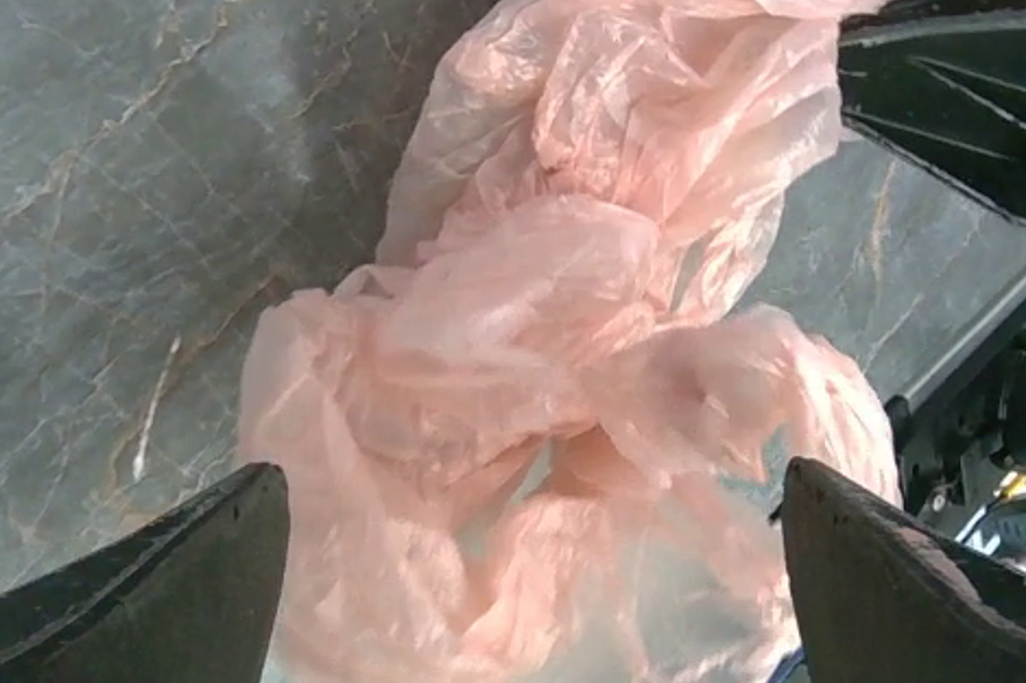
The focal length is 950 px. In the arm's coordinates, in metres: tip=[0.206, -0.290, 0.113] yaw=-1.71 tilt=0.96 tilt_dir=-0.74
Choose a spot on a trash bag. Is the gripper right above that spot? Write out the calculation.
Trash bag: pixel (518, 409)
Where the gripper would land: (468, 464)
Gap right in the image ≈ 0.008 m
Gap up in the image ≈ 0.009 m
Image right, in the arm's axes = (cos(yaw), sin(yaw)) = (cos(-1.71), sin(-1.71)) = (-0.139, -0.990)
Image up, in the arm's axes = (-sin(yaw), cos(yaw)) = (0.990, -0.139)
Move = gap right × image right + gap up × image up = 0.008 × (-0.139, -0.990) + 0.009 × (0.990, -0.139) = (0.008, -0.009) m
New position = tip + move = (0.206, -0.290) + (0.008, -0.009) = (0.214, -0.299) m
Distance to move = √(0.008² + (-0.009)²) = 0.012 m
Lined up (within 0.02 m)? 0.012 < 0.02, so yes
